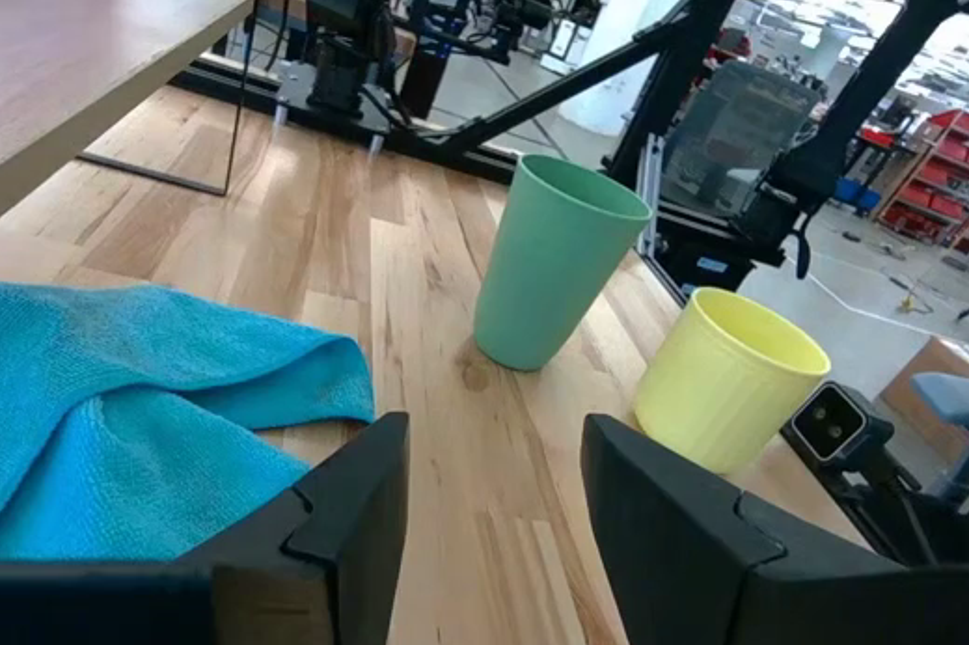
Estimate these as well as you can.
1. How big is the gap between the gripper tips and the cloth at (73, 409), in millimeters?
Estimated at 173 millimeters.
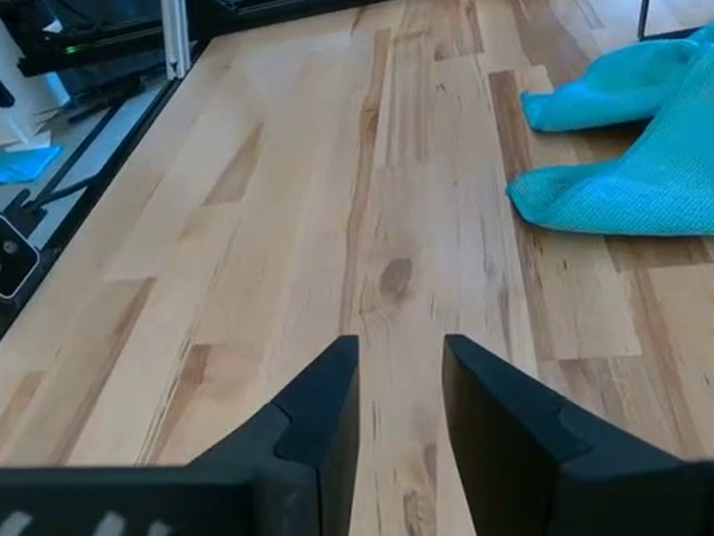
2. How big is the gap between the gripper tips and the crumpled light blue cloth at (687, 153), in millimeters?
Estimated at 241 millimeters.
